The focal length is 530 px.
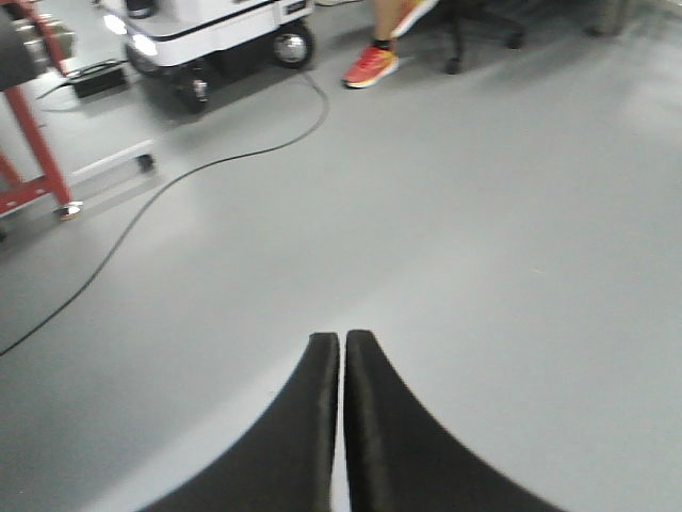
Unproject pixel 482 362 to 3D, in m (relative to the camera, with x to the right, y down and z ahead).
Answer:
(0.329, 0.288, 1.226)

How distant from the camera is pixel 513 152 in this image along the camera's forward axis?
1.813m

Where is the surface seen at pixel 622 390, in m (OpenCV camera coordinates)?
(0.619, 0.335, 1.164)

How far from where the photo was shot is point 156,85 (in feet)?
7.340

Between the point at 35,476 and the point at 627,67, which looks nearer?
the point at 35,476

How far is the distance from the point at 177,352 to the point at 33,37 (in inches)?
29.31

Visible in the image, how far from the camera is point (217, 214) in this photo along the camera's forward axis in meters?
1.638

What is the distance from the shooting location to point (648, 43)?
235.1 centimetres

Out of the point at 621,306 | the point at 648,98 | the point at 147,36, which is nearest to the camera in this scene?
the point at 621,306

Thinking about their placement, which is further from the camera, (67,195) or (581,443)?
(67,195)

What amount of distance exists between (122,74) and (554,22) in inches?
78.72

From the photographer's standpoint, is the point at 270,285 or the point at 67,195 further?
the point at 67,195

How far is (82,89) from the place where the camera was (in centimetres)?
217.9

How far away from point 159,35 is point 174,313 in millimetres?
1013

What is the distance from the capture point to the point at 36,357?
4.219ft

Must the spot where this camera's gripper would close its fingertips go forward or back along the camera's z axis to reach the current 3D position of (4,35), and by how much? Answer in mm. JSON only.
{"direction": "forward", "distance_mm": 701}

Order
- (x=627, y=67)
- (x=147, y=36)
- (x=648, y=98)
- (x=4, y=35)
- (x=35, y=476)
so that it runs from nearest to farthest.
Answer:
1. (x=4, y=35)
2. (x=35, y=476)
3. (x=147, y=36)
4. (x=648, y=98)
5. (x=627, y=67)

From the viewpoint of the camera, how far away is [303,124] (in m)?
1.992

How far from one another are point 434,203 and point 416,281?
331mm

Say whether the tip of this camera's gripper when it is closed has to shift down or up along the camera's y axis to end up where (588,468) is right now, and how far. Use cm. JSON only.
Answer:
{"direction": "down", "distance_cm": 42.6}

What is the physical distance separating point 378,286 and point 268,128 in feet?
2.882

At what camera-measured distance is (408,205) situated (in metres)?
1.637

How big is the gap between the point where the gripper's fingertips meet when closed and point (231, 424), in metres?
1.115

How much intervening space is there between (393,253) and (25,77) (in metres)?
0.966

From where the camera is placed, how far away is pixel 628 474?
40.85 inches

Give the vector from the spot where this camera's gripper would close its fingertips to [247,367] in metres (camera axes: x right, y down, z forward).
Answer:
(-0.219, 0.275, 1.121)

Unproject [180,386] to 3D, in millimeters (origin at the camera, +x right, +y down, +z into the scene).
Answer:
(-368, 341, 1214)
